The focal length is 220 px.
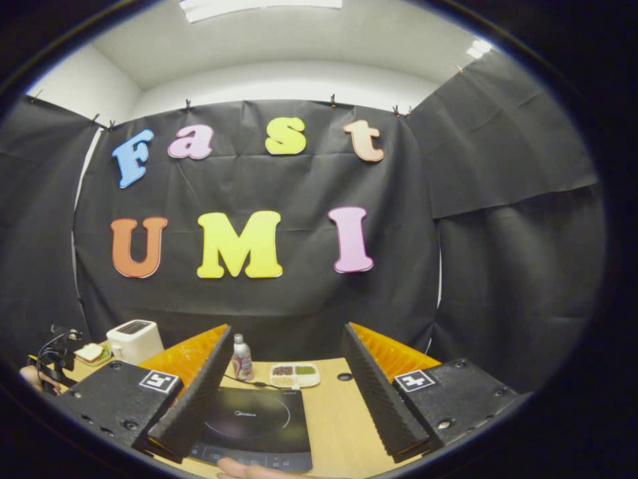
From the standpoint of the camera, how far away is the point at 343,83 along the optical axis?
4.253 feet

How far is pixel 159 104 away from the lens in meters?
0.980

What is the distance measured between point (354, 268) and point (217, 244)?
58.3 centimetres

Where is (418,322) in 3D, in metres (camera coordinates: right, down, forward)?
(0.498, 0.444, 0.906)

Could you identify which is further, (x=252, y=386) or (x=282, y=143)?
(x=282, y=143)

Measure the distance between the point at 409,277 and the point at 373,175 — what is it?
555mm

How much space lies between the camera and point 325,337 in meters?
0.860

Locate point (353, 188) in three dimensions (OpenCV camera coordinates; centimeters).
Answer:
(16.0, -26.1, 96.3)

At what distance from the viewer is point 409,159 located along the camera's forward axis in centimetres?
101.6

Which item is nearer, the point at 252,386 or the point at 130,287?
the point at 252,386

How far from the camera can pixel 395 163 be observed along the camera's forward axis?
0.992 metres

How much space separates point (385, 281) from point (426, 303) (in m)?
0.264

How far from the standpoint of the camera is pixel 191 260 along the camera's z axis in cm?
80.6

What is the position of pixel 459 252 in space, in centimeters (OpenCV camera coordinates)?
(61.5, 6.0, 79.2)

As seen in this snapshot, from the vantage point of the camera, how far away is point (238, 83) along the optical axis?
1.151 m

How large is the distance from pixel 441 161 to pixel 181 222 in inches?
48.77

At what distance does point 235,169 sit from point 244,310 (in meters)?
0.715

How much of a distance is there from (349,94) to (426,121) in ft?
1.910

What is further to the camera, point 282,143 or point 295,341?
point 282,143

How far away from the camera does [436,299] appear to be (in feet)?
3.025

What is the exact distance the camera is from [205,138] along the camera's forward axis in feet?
2.846
